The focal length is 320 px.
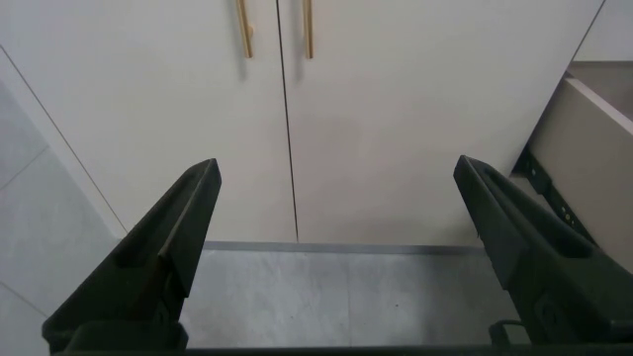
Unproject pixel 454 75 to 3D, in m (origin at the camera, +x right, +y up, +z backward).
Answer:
(0.204, 0.153, -0.465)

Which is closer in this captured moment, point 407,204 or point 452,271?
point 407,204

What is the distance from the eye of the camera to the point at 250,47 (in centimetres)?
43.6

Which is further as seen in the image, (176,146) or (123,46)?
(176,146)

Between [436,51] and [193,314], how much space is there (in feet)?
2.490

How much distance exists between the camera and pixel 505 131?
20.93 inches

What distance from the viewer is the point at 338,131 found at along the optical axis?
53.8 centimetres

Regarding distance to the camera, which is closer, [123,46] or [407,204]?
[123,46]

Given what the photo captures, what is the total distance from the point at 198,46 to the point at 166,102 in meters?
0.113

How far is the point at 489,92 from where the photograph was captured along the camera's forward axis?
1.585ft

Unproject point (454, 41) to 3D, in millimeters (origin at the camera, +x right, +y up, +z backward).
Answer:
(189, 189, -431)

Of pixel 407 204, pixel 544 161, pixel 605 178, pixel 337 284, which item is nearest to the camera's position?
pixel 605 178

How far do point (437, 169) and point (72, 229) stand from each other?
0.722 metres

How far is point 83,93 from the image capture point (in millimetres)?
499

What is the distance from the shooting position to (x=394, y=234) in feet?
2.434

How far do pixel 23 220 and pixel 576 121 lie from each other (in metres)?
0.892

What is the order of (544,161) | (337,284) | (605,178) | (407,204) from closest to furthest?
(605,178), (544,161), (407,204), (337,284)

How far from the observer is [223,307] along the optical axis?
31.28 inches

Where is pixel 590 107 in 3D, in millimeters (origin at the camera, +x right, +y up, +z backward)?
(388, 104, -445)

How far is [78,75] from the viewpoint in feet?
1.567

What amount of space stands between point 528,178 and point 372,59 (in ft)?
1.199

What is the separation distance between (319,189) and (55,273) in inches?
20.58

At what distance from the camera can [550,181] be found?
20.58 inches
